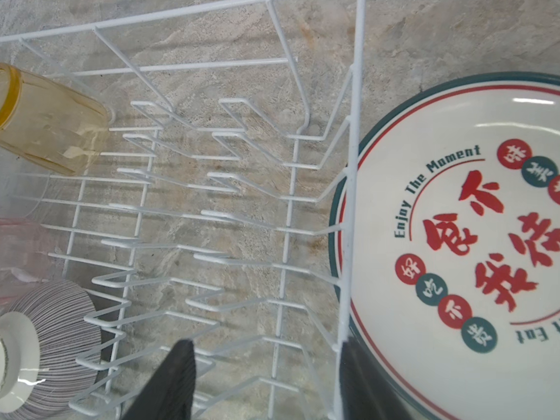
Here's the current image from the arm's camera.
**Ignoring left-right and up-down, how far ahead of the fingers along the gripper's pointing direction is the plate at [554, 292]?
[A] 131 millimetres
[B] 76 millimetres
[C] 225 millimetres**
B

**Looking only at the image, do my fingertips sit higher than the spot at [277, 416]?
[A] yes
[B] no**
A

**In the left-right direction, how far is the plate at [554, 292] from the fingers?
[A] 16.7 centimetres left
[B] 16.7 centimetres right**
B

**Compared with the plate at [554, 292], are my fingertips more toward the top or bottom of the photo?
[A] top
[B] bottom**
B

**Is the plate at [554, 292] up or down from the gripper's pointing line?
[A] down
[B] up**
A

